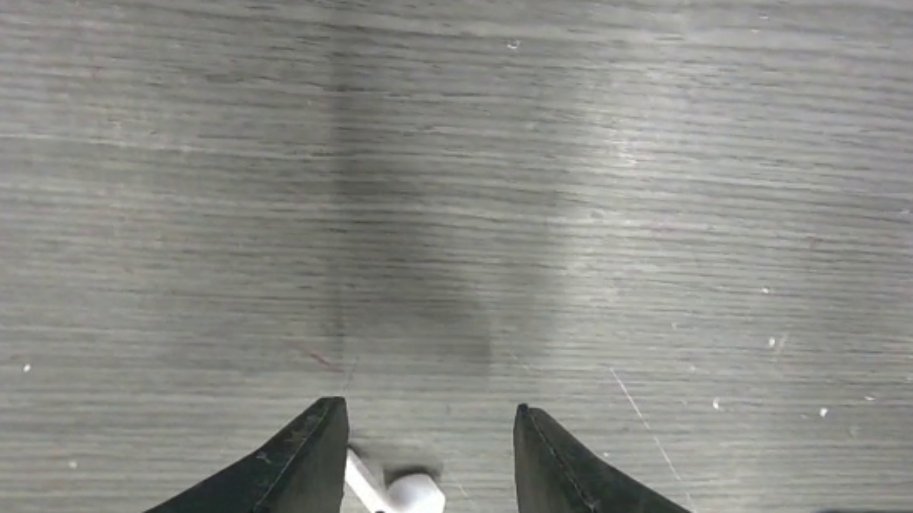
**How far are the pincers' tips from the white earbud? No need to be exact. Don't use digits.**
forty-one millimetres

